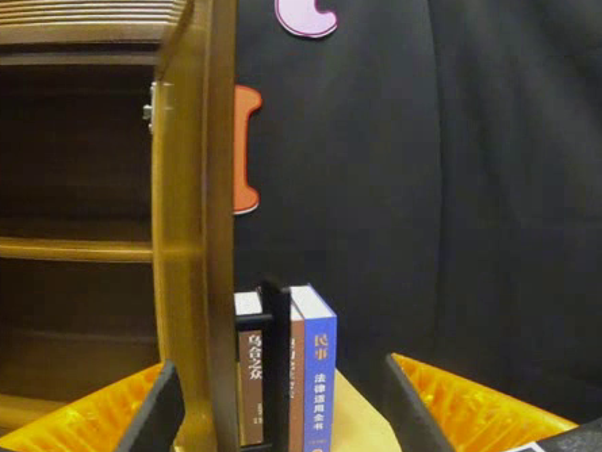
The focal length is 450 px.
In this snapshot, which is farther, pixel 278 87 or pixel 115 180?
pixel 278 87

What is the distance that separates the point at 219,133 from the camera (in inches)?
5.57

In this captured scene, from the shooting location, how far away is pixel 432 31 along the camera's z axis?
1.084m

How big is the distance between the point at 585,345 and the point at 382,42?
0.959 metres

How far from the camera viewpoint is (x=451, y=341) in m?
1.044

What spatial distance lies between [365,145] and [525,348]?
0.668 metres

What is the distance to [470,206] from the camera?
101.2 centimetres

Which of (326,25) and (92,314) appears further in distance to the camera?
(326,25)

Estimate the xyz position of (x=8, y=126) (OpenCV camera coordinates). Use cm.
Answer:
(-55.0, -19.4, 66.0)

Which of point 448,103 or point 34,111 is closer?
point 34,111

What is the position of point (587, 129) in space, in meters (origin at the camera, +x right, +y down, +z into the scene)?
(0.575, -0.189, 0.703)

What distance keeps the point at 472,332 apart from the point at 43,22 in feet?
3.552

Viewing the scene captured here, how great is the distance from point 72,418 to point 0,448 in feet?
0.089

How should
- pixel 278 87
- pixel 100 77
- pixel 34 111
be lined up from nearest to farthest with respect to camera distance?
pixel 100 77 → pixel 34 111 → pixel 278 87

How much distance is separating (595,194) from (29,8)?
96.0 cm

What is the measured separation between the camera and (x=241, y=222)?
0.977m

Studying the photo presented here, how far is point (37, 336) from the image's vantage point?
73.2cm

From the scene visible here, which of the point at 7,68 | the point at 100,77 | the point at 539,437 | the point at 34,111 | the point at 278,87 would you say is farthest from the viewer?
the point at 278,87

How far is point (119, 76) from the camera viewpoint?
50.1 cm

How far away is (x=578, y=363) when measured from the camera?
2.295ft

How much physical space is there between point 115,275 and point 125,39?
0.564 m

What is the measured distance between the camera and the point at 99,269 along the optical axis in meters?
0.783

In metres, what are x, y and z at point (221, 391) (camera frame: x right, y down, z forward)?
(-0.029, 0.075, 0.157)
